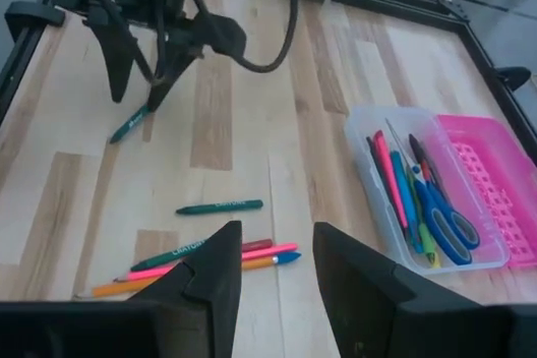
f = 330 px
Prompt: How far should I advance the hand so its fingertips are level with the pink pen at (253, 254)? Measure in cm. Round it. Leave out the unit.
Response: 17

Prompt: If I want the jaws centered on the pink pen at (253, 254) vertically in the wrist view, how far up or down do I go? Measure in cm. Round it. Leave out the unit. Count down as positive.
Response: 12

